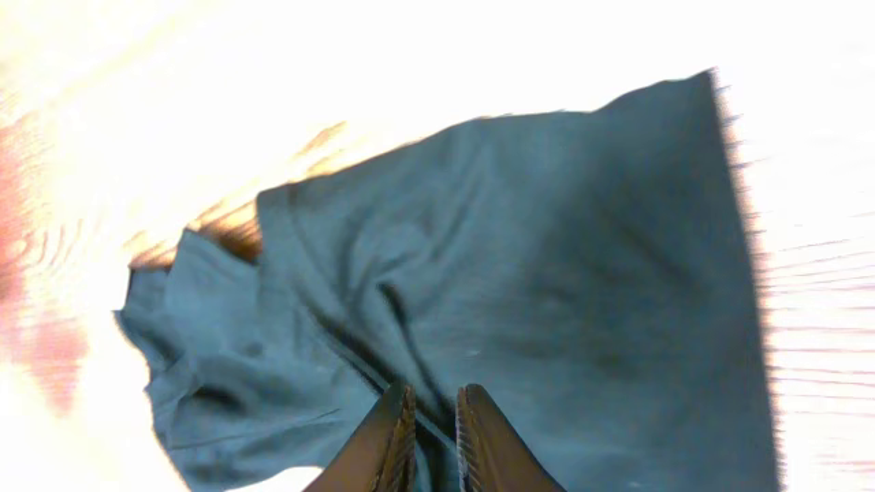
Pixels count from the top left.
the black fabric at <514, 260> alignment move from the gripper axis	3.9 cm to the right, 2.6 cm down
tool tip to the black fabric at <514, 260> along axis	12.4 cm
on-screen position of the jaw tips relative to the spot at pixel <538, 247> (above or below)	below
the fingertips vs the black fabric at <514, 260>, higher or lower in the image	lower
